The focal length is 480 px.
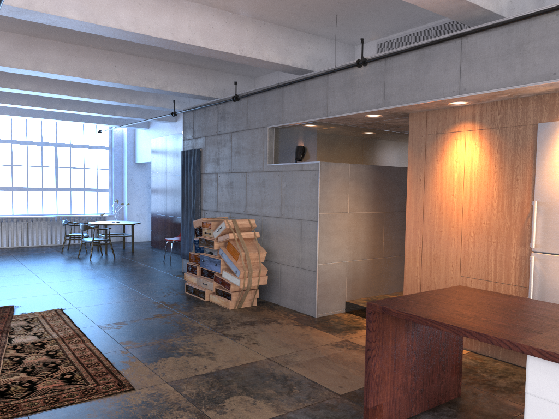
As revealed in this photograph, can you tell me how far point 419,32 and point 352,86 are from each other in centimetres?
134

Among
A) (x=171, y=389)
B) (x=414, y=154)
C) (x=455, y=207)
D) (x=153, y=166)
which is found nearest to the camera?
(x=171, y=389)

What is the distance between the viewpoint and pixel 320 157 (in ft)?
22.3

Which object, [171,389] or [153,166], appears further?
[153,166]

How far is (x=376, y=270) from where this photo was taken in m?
7.35

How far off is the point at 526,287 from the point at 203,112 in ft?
21.5

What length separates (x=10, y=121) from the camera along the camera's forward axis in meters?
13.5

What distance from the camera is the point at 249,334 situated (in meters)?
5.83

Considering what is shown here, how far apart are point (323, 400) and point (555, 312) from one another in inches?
75.9

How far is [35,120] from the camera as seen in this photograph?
45.7ft

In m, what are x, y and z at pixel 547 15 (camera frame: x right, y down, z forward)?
(2.11, -1.75, 4.12)

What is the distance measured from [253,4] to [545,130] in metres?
3.58

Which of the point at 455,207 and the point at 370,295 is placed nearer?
the point at 455,207

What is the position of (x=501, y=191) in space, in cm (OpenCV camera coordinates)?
(209, -29, 500)

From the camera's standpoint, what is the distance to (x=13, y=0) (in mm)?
4649

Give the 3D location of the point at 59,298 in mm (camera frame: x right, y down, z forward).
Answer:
(-3740, 1217, 7526)

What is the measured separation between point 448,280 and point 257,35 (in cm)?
394

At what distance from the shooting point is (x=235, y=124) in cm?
825

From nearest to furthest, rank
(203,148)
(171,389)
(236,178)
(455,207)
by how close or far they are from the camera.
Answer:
(171,389) < (455,207) < (236,178) < (203,148)

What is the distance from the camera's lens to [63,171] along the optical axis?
1445cm

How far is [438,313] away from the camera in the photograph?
10.4 feet

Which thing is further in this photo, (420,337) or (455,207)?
(455,207)

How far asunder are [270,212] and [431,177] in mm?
2719
